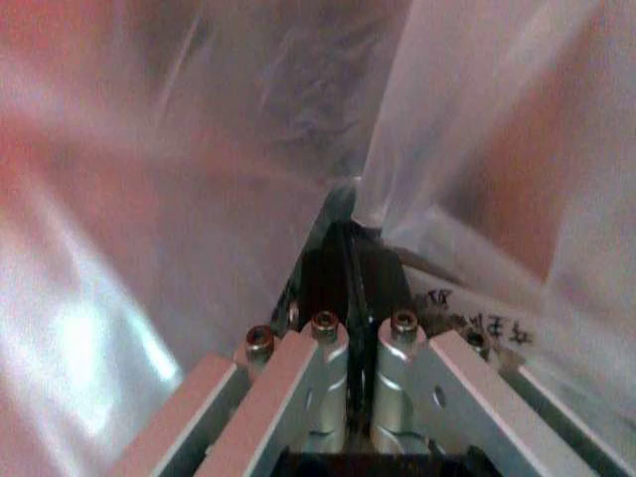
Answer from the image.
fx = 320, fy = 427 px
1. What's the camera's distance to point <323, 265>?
4.6 inches
